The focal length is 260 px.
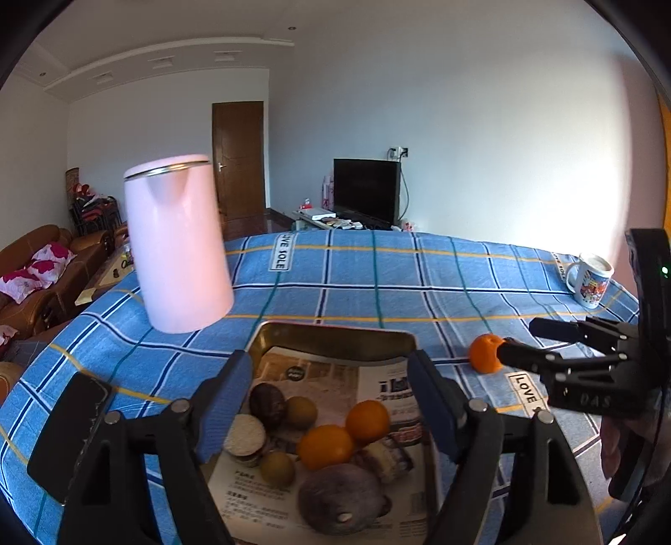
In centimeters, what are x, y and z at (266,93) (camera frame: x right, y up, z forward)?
(-104.4, 325.4, 332.2)

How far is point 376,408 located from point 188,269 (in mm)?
249

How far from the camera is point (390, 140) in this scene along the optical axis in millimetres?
1629

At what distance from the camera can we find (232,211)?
156.50 inches

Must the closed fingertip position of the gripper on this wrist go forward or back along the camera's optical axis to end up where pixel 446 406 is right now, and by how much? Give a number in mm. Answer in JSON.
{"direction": "back", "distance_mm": 56}

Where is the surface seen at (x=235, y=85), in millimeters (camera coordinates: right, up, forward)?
(-1490, 3258, 2987)

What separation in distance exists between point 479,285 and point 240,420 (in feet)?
1.347

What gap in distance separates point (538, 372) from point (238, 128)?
450.7 cm

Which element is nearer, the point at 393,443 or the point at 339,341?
the point at 393,443

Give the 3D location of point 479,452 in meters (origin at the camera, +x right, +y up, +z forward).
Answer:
(0.043, -0.047, 0.052)

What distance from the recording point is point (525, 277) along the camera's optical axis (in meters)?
0.398

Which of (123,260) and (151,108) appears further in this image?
(151,108)

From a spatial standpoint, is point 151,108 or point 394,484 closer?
point 394,484

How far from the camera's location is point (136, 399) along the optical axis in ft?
0.602

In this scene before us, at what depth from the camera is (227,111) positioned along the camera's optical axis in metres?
3.175

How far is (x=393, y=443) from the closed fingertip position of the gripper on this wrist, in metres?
0.080

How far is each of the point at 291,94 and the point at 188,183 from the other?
11.446 ft

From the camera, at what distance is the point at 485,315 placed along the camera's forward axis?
324mm

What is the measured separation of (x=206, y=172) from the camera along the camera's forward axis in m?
0.258

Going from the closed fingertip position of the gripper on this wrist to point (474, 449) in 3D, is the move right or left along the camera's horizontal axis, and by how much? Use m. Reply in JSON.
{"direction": "right", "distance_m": 0.042}

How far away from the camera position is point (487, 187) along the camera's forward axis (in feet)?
3.676

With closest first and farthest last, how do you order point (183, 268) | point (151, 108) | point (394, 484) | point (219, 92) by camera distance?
1. point (394, 484)
2. point (183, 268)
3. point (151, 108)
4. point (219, 92)

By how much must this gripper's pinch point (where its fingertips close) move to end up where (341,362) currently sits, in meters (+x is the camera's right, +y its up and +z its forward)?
(0.014, -0.042, 0.123)

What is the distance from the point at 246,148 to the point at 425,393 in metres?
4.479

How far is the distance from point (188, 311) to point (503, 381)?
0.377m

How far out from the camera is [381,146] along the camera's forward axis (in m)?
1.723

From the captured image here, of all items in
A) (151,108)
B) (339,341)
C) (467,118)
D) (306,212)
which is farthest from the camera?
(151,108)
